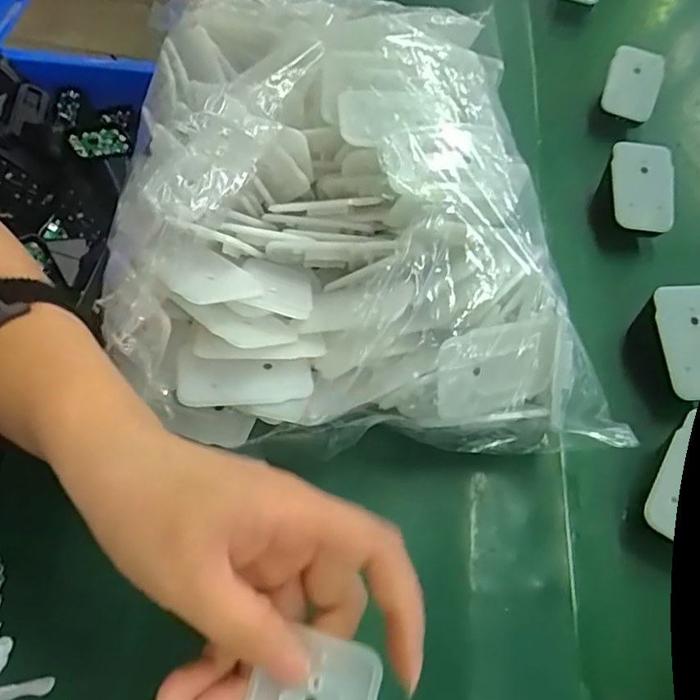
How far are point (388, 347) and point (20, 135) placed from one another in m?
0.538

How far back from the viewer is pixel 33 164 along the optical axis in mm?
604

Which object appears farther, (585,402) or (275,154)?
(275,154)

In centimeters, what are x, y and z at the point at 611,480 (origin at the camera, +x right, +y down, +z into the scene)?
(14.5, 7.3, 31.5)

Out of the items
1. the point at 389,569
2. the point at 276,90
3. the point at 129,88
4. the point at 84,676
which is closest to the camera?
the point at 389,569

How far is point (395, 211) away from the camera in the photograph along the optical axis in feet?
1.022

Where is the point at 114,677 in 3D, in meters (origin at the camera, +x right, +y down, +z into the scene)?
(-0.110, 0.153, 0.265)

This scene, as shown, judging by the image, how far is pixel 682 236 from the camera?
16.39 inches

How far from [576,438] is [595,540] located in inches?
2.49

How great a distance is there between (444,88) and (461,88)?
0.011 metres

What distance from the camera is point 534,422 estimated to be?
0.290 metres

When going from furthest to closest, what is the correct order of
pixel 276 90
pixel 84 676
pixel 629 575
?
1. pixel 276 90
2. pixel 629 575
3. pixel 84 676

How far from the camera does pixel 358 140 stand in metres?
0.303

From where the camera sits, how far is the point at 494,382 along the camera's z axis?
273mm

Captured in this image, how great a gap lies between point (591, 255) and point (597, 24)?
250mm

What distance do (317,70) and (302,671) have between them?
0.304 m

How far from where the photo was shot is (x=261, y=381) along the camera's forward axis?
298mm

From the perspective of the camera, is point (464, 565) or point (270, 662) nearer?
point (270, 662)

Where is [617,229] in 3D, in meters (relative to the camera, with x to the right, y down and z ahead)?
(0.188, -0.085, 0.398)

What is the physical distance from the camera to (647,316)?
1.140ft

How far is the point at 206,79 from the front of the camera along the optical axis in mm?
353

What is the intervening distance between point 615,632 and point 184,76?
38.8 cm

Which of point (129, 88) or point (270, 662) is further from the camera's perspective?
point (129, 88)
